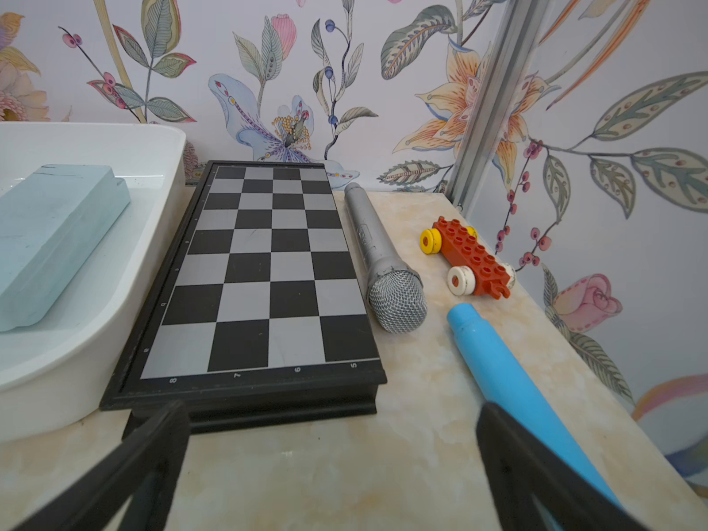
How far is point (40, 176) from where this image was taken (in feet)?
0.892

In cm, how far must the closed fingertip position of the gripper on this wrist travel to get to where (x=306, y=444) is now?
11.1

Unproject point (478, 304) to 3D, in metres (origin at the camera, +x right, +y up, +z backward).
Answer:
(0.122, -0.035, -0.307)

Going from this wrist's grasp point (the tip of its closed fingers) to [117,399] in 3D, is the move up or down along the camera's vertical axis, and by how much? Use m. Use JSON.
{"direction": "down", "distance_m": 0.021}

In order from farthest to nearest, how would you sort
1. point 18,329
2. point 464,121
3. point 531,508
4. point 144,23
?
point 464,121 → point 144,23 → point 18,329 → point 531,508

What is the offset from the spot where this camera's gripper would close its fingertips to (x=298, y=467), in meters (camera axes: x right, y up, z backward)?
(-0.028, -0.065, -0.083)

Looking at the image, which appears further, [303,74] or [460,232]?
[303,74]

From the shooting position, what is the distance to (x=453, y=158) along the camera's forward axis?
503mm

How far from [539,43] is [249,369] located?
1.556 feet

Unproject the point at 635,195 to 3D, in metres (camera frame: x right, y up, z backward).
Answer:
(0.251, 0.059, -0.282)

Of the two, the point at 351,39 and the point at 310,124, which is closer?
the point at 351,39

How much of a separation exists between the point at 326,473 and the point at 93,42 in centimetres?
49.6

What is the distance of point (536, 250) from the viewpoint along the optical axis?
389 millimetres

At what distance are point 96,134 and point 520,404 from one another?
0.518 m

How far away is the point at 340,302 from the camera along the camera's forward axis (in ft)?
0.756

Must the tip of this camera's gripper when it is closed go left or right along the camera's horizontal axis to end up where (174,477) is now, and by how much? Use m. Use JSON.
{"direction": "left", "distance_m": 0.048}

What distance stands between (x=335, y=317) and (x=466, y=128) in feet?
1.302

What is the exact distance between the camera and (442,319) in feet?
0.933

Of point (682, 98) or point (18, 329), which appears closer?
point (18, 329)

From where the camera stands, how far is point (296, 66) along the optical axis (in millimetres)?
383

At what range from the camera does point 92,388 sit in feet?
0.541

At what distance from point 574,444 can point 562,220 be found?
25.0 centimetres

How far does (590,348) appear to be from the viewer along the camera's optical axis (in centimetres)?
32.6

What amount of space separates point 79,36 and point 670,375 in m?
0.677

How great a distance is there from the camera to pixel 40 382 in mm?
140

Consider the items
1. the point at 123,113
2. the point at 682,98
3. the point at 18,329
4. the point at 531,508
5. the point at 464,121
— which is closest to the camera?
the point at 531,508

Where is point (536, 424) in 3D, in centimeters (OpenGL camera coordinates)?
(10.9, -8.8, -18.9)
